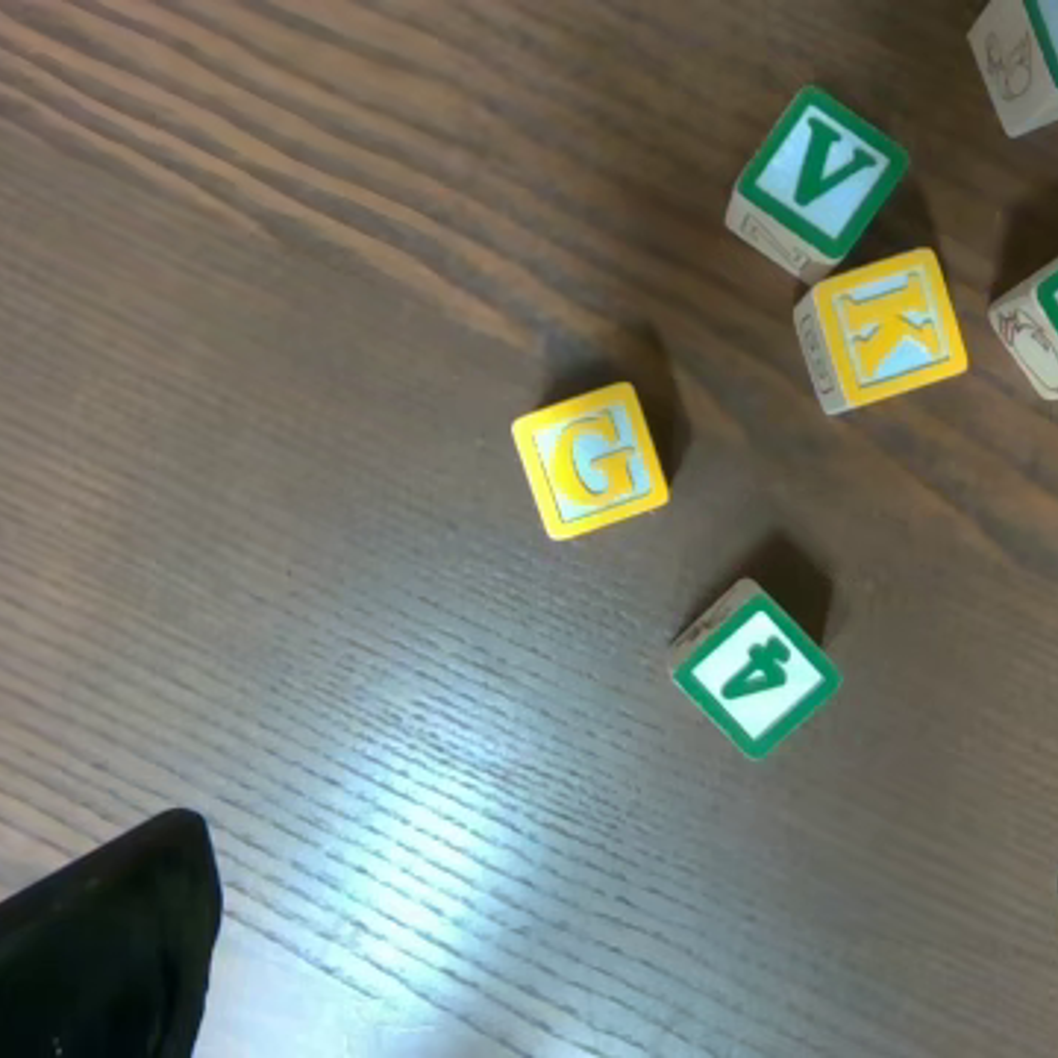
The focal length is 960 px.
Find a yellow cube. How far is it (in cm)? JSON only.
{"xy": [583, 439], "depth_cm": 22.2}
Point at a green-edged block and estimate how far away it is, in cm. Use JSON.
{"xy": [753, 671], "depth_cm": 22.5}
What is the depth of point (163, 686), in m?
0.257
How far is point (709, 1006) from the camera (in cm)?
26.1
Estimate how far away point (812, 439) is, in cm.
25.2
